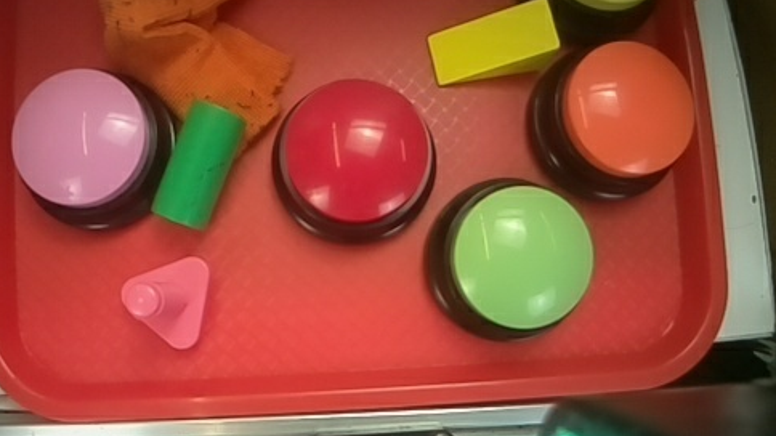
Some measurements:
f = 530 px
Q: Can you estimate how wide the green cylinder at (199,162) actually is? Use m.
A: Around 0.029 m
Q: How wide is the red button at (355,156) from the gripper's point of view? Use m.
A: Around 0.082 m
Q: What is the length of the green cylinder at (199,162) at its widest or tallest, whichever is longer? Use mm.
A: Around 63 mm
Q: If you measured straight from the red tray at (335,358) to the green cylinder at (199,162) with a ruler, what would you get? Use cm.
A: Around 12.6 cm
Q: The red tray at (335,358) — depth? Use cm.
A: Around 29.4 cm
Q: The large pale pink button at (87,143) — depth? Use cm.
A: Around 26.0 cm
